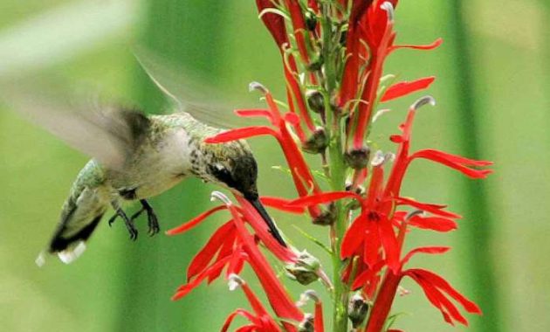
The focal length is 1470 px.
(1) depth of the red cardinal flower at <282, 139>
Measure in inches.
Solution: Approx. 14.8 in
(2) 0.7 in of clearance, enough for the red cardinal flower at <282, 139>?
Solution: No
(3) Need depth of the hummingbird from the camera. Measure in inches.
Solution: Approx. 17.4 in
